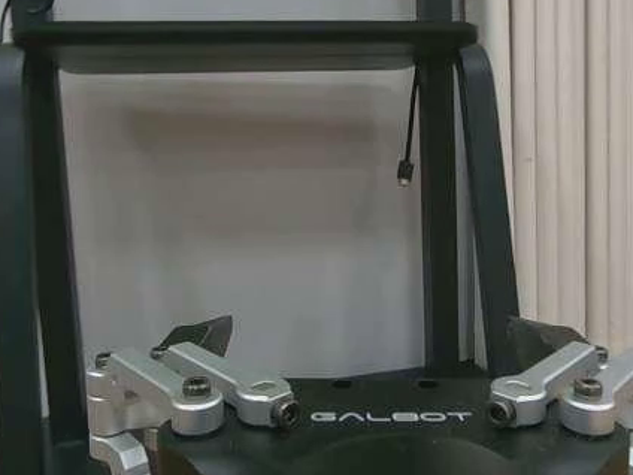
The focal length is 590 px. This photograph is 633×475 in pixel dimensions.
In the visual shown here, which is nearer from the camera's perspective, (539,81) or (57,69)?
(57,69)

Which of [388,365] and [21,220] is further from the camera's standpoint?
[388,365]

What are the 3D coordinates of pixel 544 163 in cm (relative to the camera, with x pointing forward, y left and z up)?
(83.4, -33.4, 10.8)

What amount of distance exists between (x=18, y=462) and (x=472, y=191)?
54.3cm

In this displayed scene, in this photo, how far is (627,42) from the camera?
838 millimetres

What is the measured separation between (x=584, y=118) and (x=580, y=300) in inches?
11.00

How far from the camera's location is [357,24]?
1.933 ft

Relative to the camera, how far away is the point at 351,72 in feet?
2.96

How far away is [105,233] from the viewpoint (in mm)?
861

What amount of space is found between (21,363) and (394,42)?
1.626 feet

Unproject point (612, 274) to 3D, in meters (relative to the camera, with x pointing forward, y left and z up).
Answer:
(0.895, -0.463, -0.057)

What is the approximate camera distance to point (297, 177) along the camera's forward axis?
911 mm

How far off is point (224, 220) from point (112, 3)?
34.8 cm

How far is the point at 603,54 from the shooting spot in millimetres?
833

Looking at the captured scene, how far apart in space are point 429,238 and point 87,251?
49.4 cm

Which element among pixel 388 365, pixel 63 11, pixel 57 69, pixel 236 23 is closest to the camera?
pixel 236 23

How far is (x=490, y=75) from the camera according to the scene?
672 mm

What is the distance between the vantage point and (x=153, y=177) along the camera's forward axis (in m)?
0.86

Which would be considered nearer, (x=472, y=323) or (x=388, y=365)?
(x=472, y=323)

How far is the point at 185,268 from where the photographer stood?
0.90m

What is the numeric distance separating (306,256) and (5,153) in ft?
1.55

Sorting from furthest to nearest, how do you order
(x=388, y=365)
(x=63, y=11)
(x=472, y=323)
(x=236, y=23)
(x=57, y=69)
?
(x=388, y=365) > (x=472, y=323) > (x=63, y=11) > (x=57, y=69) > (x=236, y=23)

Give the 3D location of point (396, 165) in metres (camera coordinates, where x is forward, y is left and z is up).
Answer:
(0.945, -0.131, 0.119)
